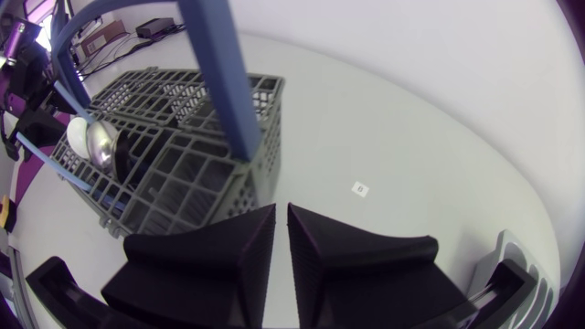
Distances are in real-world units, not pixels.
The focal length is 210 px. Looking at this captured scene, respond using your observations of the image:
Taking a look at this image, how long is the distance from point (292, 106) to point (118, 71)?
2.000 ft

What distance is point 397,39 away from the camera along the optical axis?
1.028 ft

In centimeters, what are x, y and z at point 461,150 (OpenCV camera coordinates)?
(30.1, -0.6, 25.9)

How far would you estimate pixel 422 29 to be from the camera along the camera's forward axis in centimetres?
26.4

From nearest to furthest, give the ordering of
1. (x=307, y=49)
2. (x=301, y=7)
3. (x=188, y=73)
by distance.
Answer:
1. (x=188, y=73)
2. (x=301, y=7)
3. (x=307, y=49)

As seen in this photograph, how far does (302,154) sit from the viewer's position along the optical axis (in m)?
0.259

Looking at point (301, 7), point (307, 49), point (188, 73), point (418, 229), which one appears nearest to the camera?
point (188, 73)

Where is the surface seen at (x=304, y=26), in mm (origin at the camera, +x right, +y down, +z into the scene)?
(49, -301, 425)

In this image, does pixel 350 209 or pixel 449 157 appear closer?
pixel 350 209

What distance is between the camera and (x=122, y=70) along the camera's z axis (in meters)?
0.474

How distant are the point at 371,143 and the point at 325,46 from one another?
28.5 centimetres

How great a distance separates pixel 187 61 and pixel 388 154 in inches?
18.95

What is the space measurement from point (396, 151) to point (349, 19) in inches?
11.30

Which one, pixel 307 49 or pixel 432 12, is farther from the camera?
pixel 307 49

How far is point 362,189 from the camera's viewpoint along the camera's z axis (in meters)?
0.227

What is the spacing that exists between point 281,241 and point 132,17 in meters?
1.730

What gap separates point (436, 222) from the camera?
0.193 metres

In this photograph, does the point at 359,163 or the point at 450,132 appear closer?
the point at 359,163

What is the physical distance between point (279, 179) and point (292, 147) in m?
0.051

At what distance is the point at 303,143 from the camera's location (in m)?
0.271

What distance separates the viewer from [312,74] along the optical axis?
37.7 centimetres

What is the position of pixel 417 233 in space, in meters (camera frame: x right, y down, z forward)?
(0.151, 0.090, 0.189)

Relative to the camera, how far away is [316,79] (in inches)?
14.35
